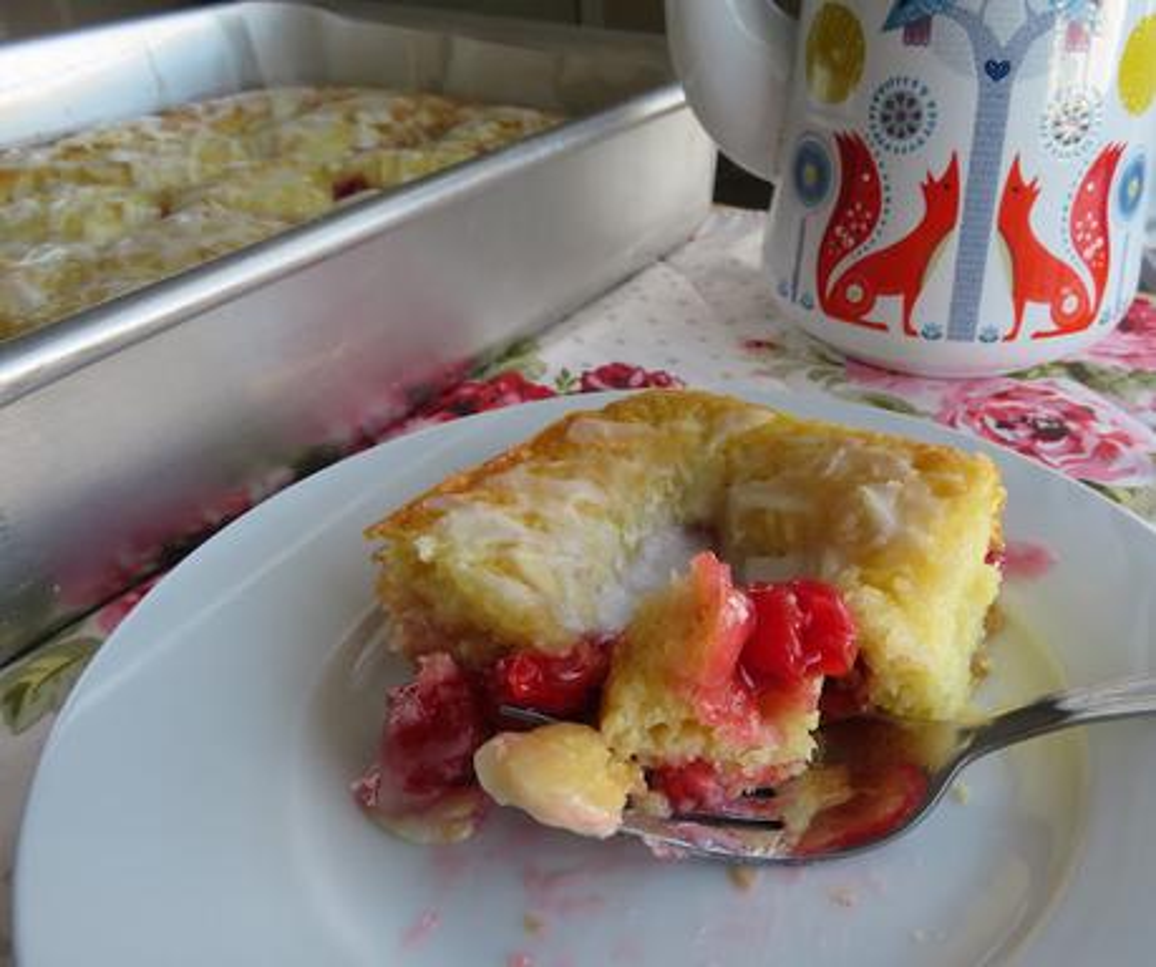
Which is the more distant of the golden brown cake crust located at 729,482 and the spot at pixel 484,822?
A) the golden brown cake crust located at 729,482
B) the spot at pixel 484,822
A

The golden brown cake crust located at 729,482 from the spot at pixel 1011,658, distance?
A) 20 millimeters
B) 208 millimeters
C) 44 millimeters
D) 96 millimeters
C

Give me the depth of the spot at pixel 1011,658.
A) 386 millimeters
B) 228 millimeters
B

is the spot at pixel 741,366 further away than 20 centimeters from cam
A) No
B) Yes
B

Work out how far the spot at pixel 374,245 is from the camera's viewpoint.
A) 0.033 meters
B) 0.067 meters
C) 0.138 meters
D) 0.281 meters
D

